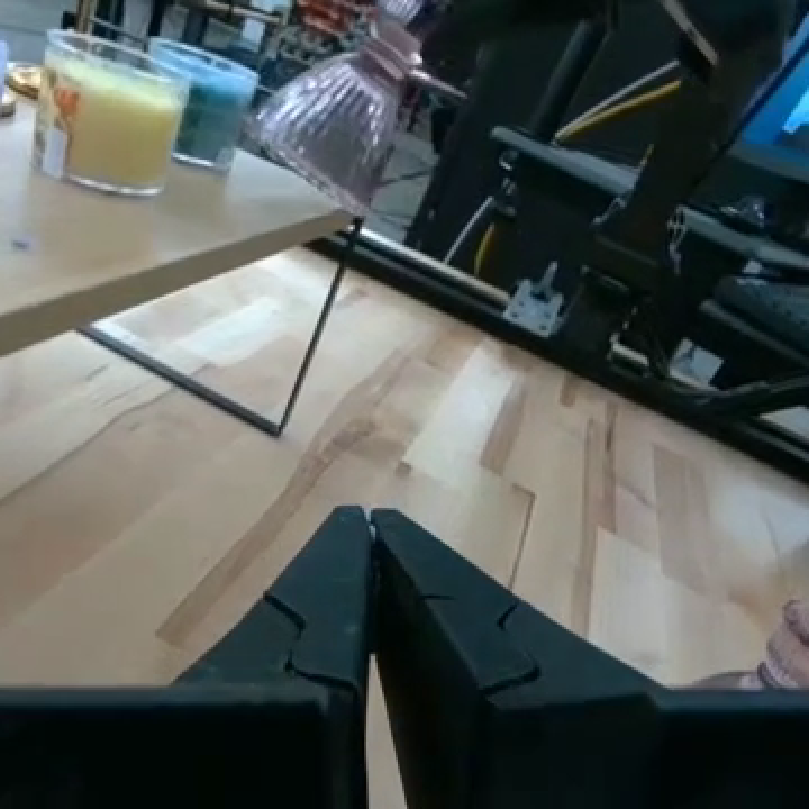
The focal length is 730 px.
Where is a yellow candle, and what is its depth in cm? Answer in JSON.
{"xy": [108, 115], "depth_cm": 25.0}
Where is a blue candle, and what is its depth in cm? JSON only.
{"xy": [223, 82], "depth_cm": 32.0}
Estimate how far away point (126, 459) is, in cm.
32.6
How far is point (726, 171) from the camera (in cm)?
108.0
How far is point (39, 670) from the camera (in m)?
0.228
